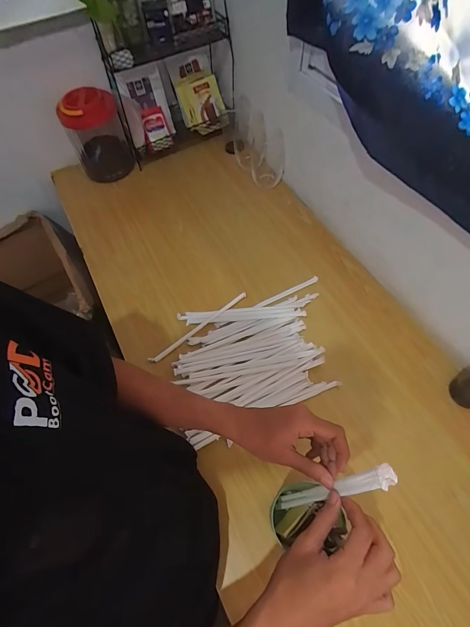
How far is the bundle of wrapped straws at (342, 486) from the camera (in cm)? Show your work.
Opposite edges: (280, 508), (396, 473)
Actual span ≈ 14.9 cm
Apparent span = √((396 − 280)² + (508 − 473)²) = 121 px
Focal length ≈ 310 px
Depth = focal length × actual span / apparent span = 310 × 14.9 / 121 = 38.2 cm
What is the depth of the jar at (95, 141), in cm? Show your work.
Opposite edges: (79, 87), (111, 183)
Actual span ≈ 26.8 cm
Apparent span = √((111 − 79)² + (183 − 87)²) = 101 px
Depth = focal length × actual span / apparent span = 310 × 26.8 / 101 = 82.3 cm
